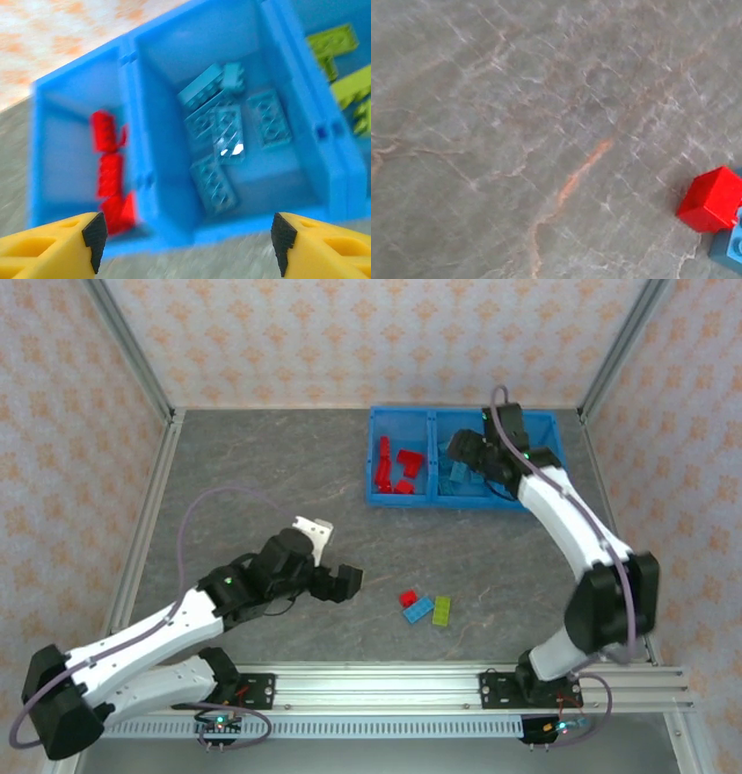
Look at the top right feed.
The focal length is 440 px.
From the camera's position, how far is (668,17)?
32.7cm

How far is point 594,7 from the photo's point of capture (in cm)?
31.2

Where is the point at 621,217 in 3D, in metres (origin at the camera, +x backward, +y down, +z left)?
(-0.267, 0.047, -0.039)

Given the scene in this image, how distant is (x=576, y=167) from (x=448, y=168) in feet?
0.247

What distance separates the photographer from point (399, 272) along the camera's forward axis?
0.227 metres

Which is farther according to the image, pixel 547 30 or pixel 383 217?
pixel 547 30

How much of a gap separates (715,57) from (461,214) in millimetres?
216

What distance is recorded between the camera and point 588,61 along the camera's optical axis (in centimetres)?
29.6

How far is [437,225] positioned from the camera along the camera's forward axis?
0.783 ft

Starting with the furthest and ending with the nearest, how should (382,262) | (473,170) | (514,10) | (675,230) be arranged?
(514,10) → (675,230) → (473,170) → (382,262)

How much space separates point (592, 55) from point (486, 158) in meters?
0.102

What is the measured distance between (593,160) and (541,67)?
69mm

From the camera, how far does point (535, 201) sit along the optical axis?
25.6 centimetres

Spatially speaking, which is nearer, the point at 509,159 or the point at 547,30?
the point at 509,159

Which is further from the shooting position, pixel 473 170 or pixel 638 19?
pixel 638 19

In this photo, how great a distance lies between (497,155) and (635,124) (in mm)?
93

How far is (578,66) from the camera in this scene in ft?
0.962

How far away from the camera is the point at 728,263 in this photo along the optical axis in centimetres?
26.8

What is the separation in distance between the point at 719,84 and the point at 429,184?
0.214 metres

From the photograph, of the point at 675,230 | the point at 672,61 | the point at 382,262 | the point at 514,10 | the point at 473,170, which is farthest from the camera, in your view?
the point at 672,61

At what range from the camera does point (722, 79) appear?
1.056ft

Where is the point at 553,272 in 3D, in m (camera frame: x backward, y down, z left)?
(-0.246, 0.073, 0.002)

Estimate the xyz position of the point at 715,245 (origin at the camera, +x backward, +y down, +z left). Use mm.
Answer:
(-271, 65, -98)
